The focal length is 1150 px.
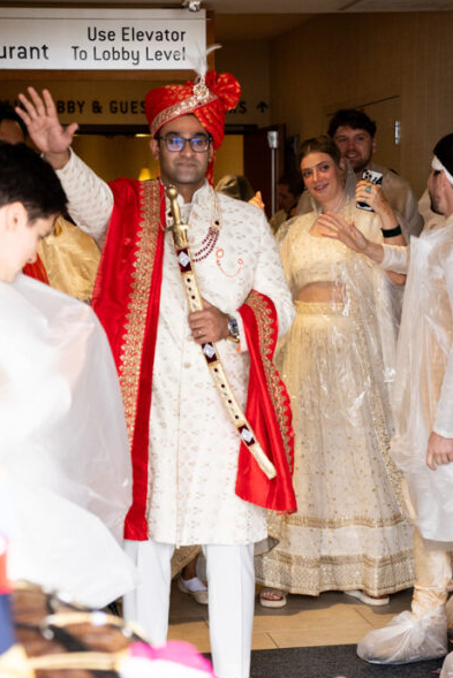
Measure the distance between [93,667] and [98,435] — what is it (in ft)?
4.63

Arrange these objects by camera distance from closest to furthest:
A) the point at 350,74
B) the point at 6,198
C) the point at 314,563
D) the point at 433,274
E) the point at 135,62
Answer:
the point at 6,198, the point at 135,62, the point at 433,274, the point at 314,563, the point at 350,74

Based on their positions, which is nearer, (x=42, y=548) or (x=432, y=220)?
(x=42, y=548)

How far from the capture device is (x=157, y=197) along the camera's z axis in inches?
134

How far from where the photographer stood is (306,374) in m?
4.50

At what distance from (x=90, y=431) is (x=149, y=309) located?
3.30 ft

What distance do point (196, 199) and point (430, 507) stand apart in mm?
1229

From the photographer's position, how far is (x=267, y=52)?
31.6 feet

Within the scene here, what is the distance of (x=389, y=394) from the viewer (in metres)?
4.51

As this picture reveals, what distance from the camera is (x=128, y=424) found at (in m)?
3.24

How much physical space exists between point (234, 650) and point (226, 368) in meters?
0.83

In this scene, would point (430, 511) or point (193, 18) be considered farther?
point (430, 511)

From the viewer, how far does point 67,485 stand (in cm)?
210

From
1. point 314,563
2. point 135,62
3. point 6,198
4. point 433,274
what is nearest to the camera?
point 6,198

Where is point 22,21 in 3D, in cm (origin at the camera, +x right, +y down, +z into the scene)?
(-49, -77, 283)

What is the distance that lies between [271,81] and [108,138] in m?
1.43

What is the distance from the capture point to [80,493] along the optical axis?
2.19 meters

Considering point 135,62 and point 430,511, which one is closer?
point 135,62

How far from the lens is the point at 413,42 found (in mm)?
6370

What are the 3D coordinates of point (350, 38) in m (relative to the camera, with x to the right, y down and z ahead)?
(0.78, -1.89, 7.41)

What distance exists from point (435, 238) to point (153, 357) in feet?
3.21

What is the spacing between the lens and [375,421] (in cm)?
449

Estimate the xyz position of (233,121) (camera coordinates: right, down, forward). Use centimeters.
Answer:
(6, -181, 977)
